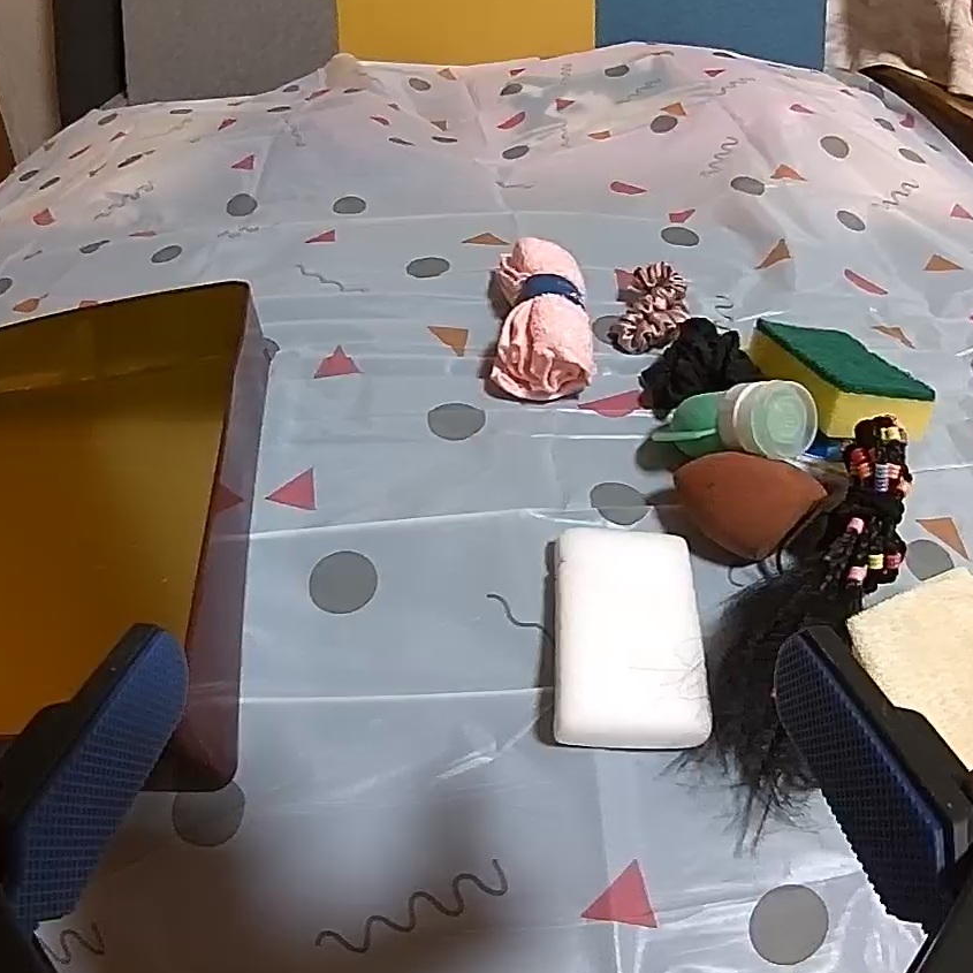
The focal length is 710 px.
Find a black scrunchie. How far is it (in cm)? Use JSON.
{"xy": [699, 360], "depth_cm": 36.6}
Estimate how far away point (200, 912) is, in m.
0.191
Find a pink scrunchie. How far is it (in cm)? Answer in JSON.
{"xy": [647, 305], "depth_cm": 42.3}
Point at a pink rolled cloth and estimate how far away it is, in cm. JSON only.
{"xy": [540, 337], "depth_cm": 37.2}
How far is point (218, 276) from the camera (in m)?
0.498
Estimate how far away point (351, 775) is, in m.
0.235
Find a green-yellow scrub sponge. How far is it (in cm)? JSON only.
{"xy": [843, 372], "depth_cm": 32.2}
